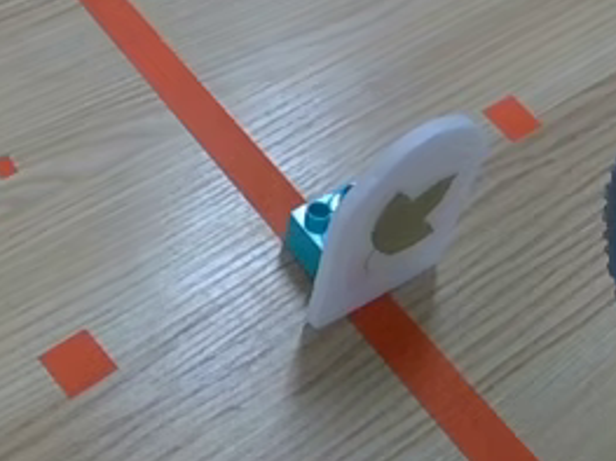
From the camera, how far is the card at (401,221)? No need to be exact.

31 centimetres

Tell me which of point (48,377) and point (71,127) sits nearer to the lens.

point (48,377)

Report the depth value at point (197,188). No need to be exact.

36 centimetres

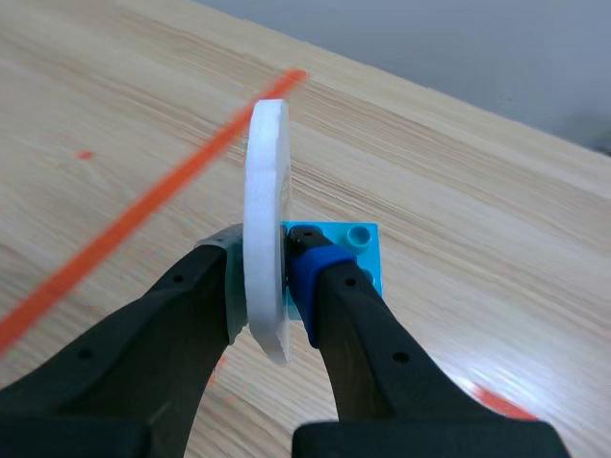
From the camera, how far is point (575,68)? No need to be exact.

108 centimetres

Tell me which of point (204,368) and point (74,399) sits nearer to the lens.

point (74,399)

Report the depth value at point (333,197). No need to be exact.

32 centimetres

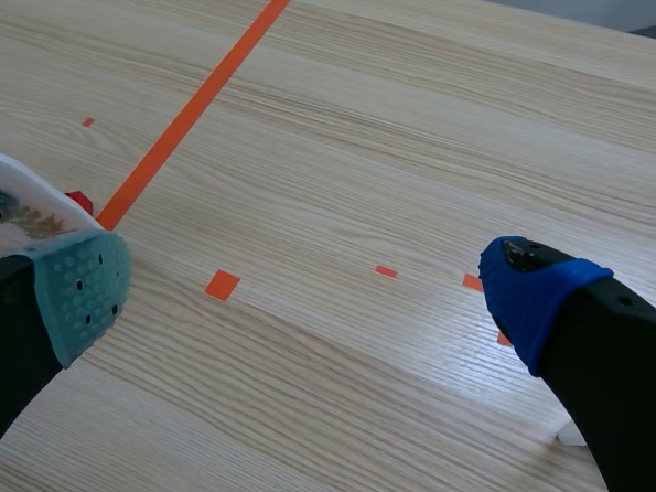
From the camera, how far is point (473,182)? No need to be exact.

35 centimetres

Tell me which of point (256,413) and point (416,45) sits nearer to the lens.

point (256,413)

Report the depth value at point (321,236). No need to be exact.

33 centimetres

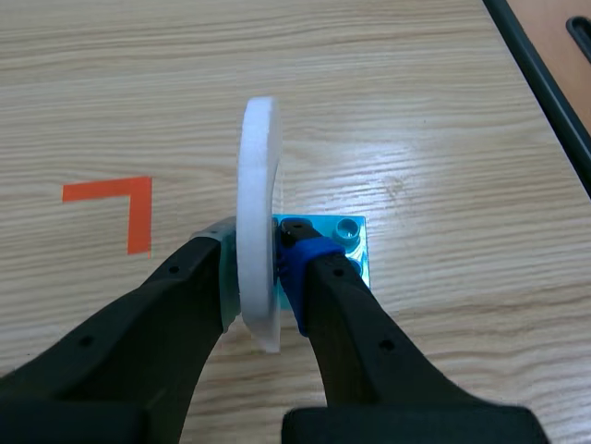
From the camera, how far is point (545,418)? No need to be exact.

15 centimetres

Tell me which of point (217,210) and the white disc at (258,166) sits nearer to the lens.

the white disc at (258,166)

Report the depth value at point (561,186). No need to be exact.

20 centimetres

